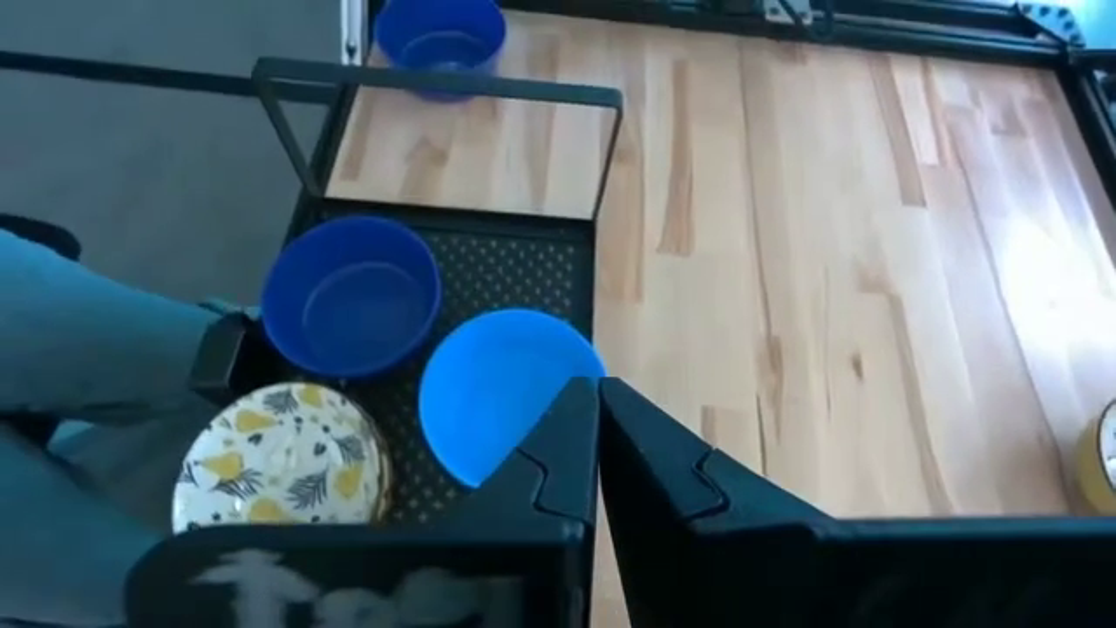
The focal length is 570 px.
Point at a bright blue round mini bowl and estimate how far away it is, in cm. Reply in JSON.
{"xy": [501, 367], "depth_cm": 40.7}
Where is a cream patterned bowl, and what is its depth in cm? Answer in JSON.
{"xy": [285, 464], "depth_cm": 36.0}
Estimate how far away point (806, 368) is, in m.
0.443
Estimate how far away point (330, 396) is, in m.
0.340
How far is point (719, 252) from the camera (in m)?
0.483
